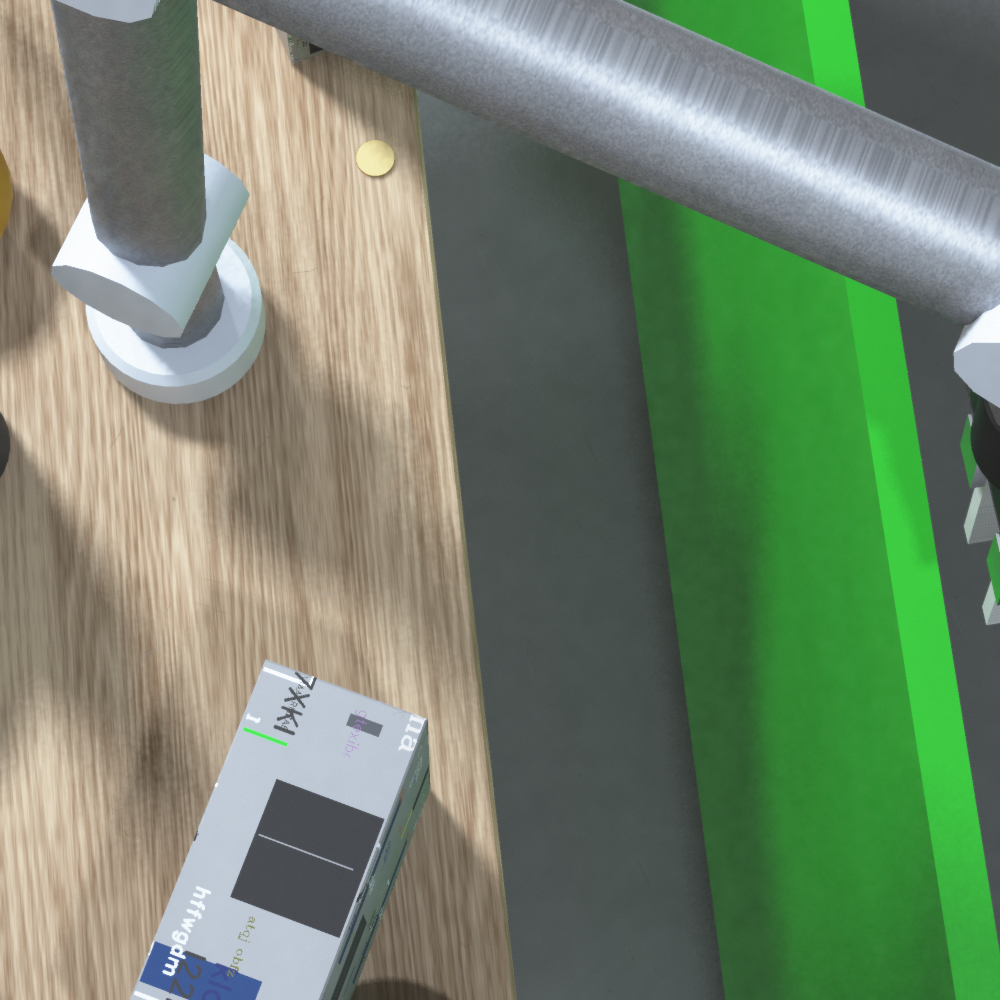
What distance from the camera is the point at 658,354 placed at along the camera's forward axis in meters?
1.683

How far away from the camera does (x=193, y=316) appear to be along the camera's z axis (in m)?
1.038

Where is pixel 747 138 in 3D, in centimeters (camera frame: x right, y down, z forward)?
(6.9, -10.0, 66.9)

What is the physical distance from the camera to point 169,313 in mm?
969

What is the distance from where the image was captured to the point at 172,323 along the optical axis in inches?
38.59

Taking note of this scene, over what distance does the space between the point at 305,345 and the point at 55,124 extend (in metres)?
0.161

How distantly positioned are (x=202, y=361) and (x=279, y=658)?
13.6 cm

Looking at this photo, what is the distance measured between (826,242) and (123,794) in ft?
1.628

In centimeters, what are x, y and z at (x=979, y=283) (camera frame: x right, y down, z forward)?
(13.5, -6.1, 67.8)

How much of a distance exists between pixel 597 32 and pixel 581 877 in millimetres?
1103

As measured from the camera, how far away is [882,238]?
26.60 inches

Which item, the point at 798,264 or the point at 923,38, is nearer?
the point at 798,264

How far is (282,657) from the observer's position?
1.070 metres

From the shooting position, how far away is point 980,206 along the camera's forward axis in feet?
2.214

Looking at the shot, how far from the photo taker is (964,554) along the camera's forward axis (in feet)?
5.771

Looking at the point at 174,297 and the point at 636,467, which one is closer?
the point at 174,297

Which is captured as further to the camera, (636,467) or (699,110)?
(636,467)
